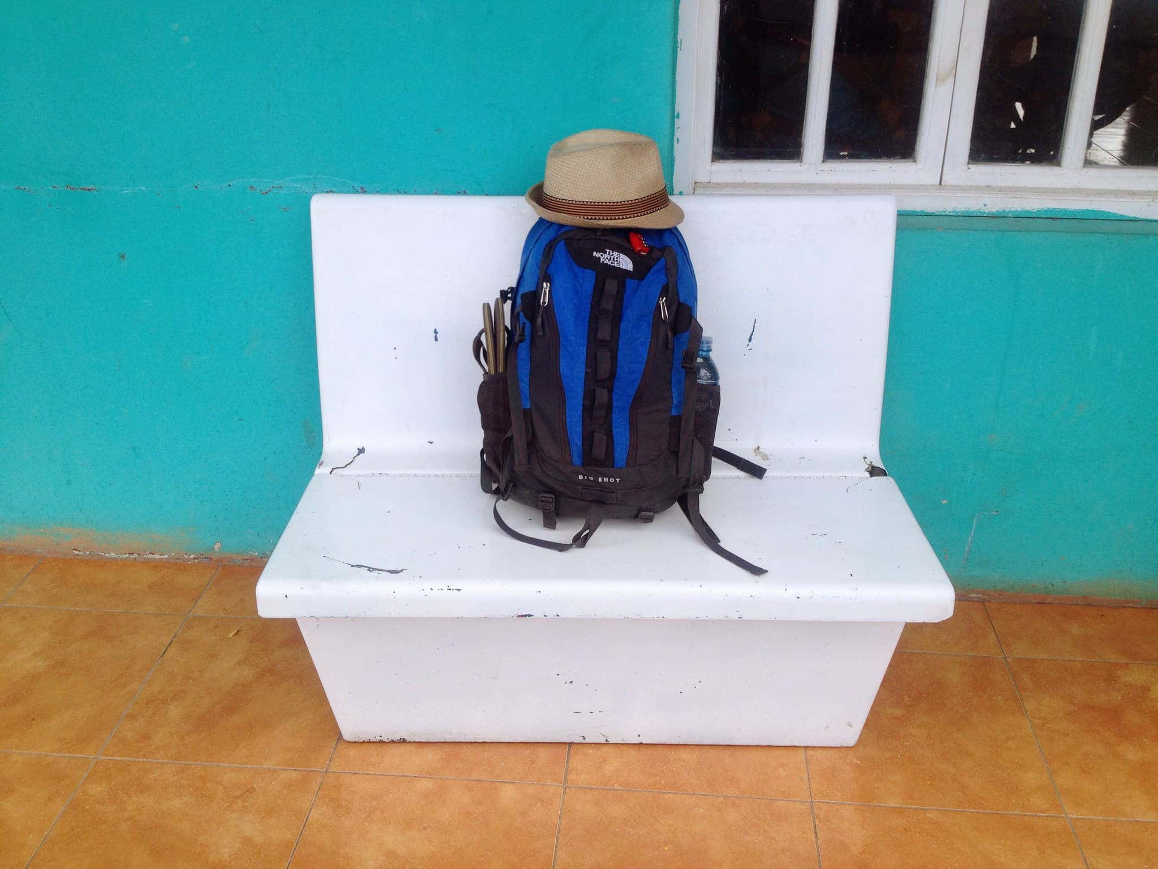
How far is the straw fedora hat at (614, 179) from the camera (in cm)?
173.5
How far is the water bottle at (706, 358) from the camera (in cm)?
188.9
